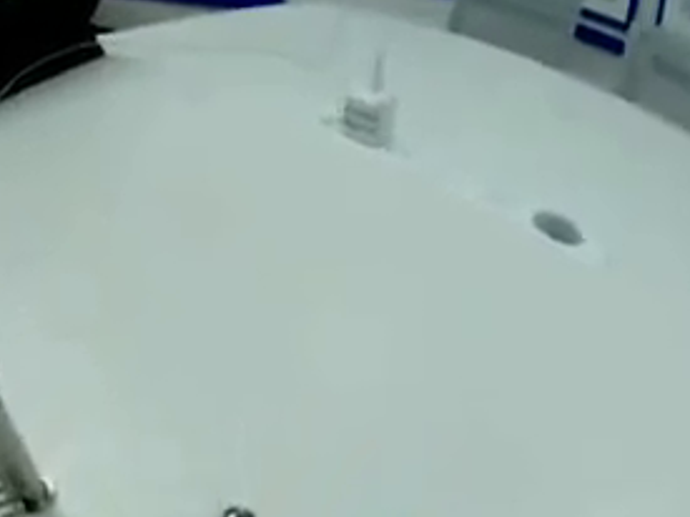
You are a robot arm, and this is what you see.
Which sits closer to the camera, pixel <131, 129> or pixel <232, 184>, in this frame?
Pixel <232, 184>
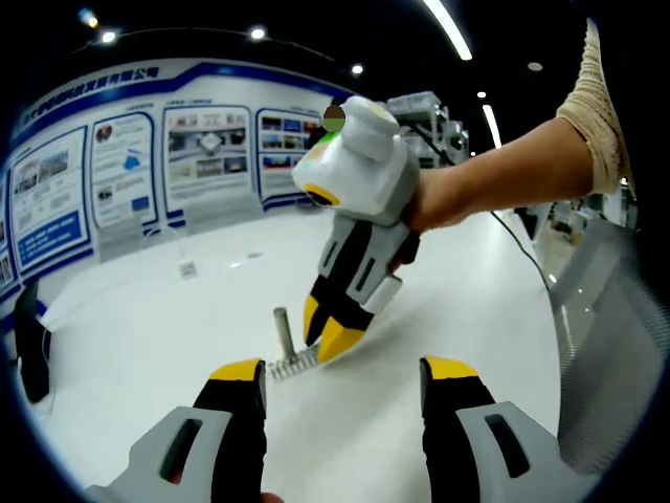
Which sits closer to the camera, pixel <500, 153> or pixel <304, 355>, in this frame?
Pixel <500, 153>
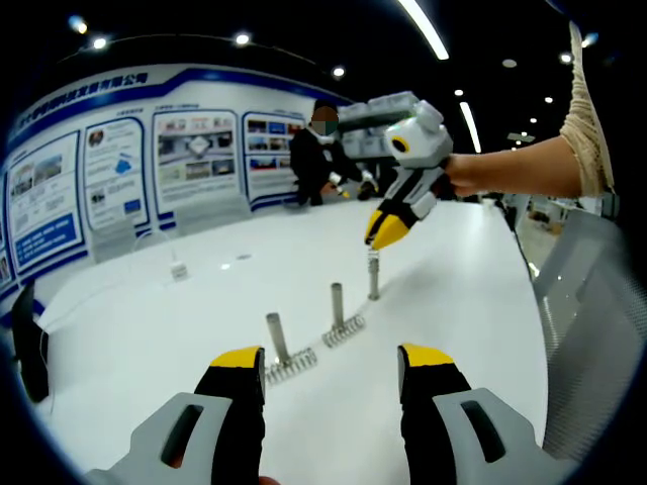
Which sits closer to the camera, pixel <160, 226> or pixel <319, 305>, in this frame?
Pixel <319, 305>
